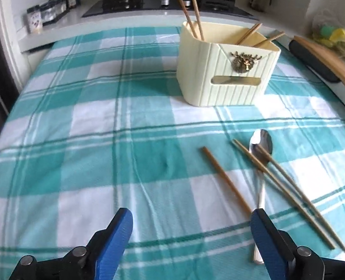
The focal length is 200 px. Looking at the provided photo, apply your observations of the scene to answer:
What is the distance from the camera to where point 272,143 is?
0.945 feet

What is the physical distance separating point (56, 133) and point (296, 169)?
0.402 meters

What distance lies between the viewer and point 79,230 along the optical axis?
0.658 feet

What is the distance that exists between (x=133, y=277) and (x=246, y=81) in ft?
1.119

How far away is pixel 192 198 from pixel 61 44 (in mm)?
667

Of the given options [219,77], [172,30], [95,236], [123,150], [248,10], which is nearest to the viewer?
[95,236]

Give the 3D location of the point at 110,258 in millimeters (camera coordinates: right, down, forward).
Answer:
(-30, 53, 76)

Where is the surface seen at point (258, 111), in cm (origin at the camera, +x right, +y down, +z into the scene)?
(16.7, -5.9, 36.3)

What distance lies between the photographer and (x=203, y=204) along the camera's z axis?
0.767 ft

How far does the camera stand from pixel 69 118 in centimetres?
32.2

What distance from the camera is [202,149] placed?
28.8 cm

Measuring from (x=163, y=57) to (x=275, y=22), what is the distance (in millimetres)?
742

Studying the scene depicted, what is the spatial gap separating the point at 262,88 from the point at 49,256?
427 mm

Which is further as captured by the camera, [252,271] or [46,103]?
[46,103]

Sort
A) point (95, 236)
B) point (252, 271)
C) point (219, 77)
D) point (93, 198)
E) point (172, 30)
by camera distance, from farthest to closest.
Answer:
point (172, 30) → point (219, 77) → point (93, 198) → point (252, 271) → point (95, 236)

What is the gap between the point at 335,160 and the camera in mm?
294

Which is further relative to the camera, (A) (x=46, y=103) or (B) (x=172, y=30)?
(B) (x=172, y=30)

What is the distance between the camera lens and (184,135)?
307 mm

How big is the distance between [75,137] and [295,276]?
32.1cm

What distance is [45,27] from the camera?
58.5cm

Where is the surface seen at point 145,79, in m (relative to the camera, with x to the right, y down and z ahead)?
(-0.058, -0.129, 0.407)

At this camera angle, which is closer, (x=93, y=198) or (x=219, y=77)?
(x=93, y=198)

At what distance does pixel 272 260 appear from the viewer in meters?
0.069
